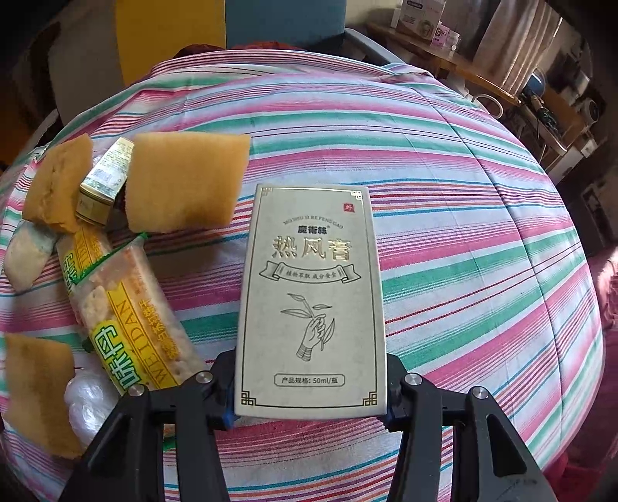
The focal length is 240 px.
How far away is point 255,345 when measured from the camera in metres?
0.079

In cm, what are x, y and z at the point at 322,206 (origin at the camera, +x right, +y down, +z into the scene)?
(0.7, -2.9, 10.4)

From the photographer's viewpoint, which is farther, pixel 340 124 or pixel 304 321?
pixel 340 124

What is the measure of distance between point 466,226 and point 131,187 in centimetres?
24.9

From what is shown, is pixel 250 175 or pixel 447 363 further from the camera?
pixel 250 175

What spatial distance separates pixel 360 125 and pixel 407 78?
0.307 m

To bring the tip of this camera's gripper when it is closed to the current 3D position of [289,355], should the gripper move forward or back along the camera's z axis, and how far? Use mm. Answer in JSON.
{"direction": "back", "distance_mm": 51}

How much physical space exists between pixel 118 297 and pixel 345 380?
4.50 inches

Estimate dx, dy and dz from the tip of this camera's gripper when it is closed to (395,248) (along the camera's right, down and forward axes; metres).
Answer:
(0.060, -0.052, 0.029)

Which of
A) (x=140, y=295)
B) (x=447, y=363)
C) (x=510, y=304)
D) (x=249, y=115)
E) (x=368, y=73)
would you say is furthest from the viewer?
(x=368, y=73)

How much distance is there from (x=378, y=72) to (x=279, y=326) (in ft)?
1.591

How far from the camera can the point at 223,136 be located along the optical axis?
0.379ft

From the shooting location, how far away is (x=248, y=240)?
9.5 cm

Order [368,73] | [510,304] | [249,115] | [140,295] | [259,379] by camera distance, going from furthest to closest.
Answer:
[368,73], [249,115], [510,304], [140,295], [259,379]

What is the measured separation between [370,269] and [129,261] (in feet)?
0.393

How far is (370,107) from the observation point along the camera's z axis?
229 millimetres

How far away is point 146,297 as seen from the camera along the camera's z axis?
10.0 cm

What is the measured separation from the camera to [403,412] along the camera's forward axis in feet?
0.219

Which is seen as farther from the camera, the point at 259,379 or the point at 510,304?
the point at 510,304

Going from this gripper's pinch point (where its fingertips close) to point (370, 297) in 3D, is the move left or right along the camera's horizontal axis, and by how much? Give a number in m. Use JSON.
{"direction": "right", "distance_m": 0.023}

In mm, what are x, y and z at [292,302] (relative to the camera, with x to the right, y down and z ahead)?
(-5, 12, 86)

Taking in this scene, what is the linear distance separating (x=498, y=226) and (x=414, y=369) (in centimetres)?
17.3

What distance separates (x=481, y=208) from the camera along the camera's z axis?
18.7cm

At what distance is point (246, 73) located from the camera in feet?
0.799

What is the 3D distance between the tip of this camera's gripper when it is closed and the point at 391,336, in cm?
5.0

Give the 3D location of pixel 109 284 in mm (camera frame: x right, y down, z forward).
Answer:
(-105, 7, 93)

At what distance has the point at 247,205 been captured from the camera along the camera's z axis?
0.529ft
